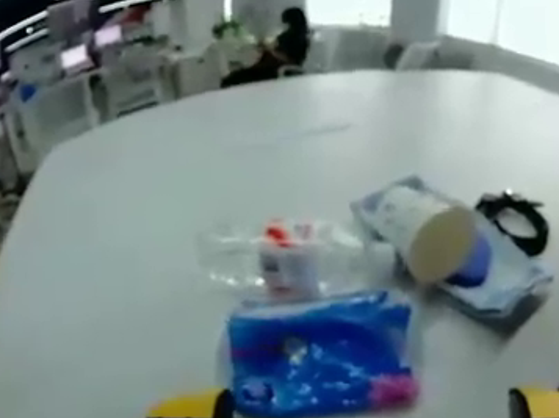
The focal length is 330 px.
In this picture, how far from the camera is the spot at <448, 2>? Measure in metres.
2.27 m.
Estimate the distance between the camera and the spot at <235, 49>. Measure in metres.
3.02 m.
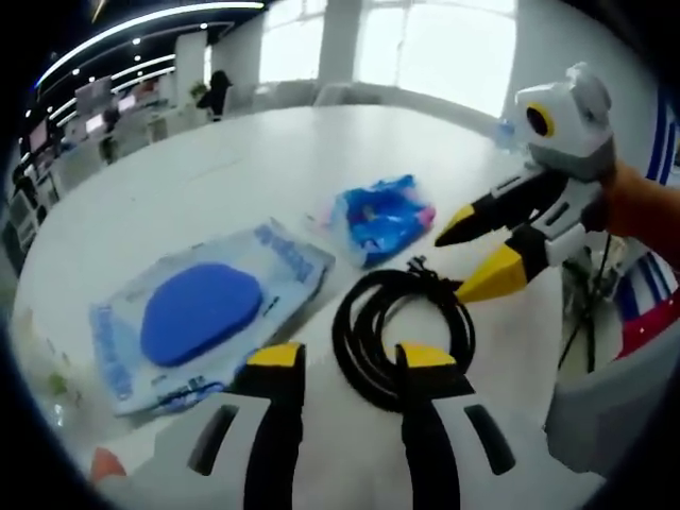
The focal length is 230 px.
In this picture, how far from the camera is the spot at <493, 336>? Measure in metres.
0.16 m.
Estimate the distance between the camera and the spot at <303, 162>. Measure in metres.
0.38 m.
